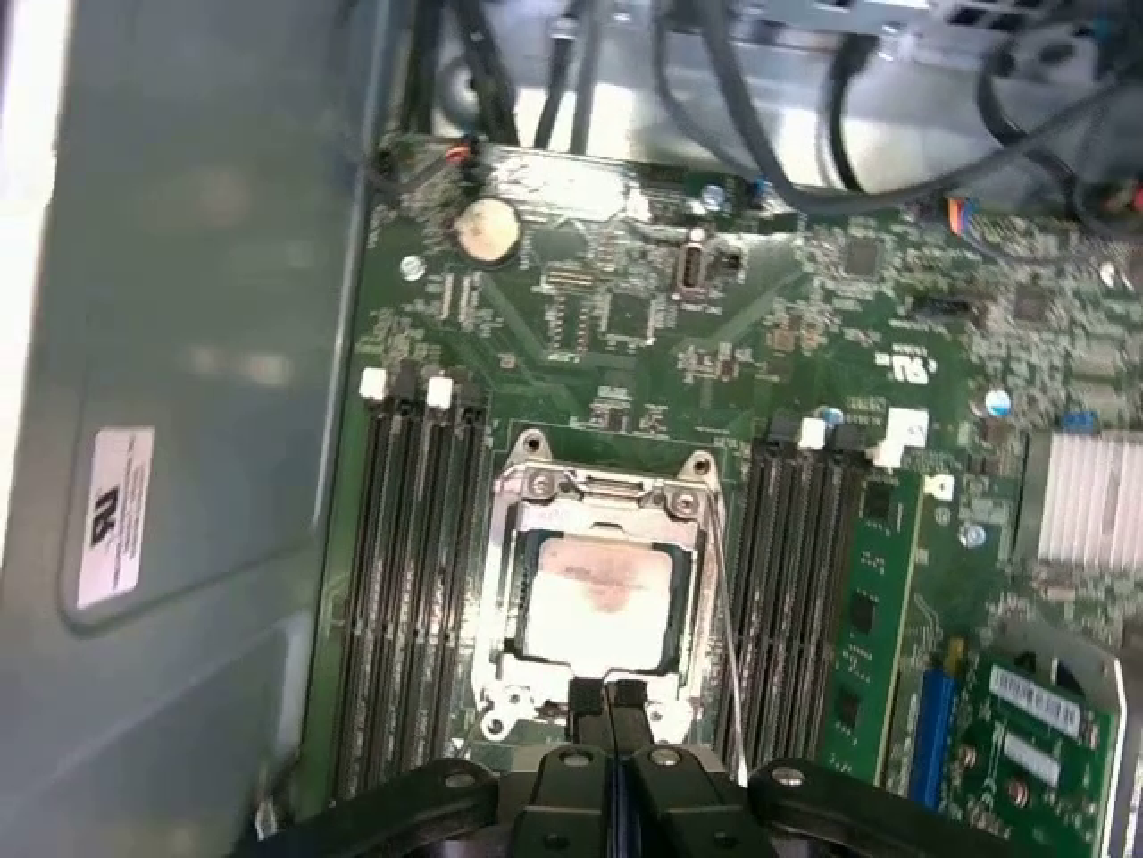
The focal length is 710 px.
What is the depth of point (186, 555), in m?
0.149
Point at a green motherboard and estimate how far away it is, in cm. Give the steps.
Location: (859, 374)
Opposite edges: (337, 472), (1018, 554)
Span in pixels = √((1018 - 337)² + (554 - 472)²) = 686 px
Actual span ≈ 22.6 cm
Depth = focal length × actual span / span in pixels = 710 × 22.6 / 686 = 23.4 cm
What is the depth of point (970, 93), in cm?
24.6
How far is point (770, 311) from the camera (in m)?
0.232
